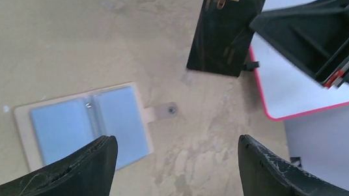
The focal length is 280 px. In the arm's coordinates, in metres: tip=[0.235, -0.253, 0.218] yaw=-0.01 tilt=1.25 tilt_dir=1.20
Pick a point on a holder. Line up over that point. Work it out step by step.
Holder: at (124, 116)
Going straight down, the gripper lands at: (33, 154)
Error right in the image ≈ 0.101 m
Error up in the image ≈ 0.052 m
Image right, in the arm's axes = (cos(yaw), sin(yaw)) = (cos(-0.01), sin(-0.01)) = (1.000, -0.010)
Image up, in the arm's axes = (-sin(yaw), cos(yaw)) = (0.010, 1.000)
Move = error right * image right + error up * image up = 0.101 * (1.000, -0.010) + 0.052 * (0.010, 1.000) = (0.102, 0.051) m
New position = tip + move = (0.235, -0.253) + (0.102, 0.051) = (0.337, -0.202) m
Length of the move = sqrt(0.102^2 + 0.051^2) = 0.114 m
Already lined up (within 0.02 m)? 0.114 >= 0.02, so no
